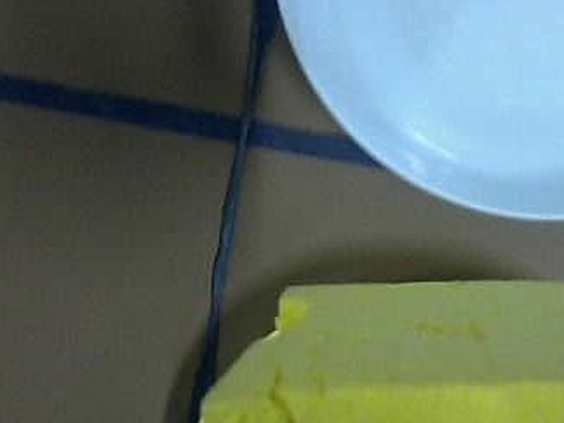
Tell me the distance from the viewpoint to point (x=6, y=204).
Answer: 31.1cm
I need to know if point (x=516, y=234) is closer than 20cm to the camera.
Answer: nope
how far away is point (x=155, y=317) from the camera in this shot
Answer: 31.7cm
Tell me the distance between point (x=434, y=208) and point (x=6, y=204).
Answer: 15.9cm
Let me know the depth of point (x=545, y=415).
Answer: 11.3cm
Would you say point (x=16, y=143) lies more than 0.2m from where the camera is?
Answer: yep
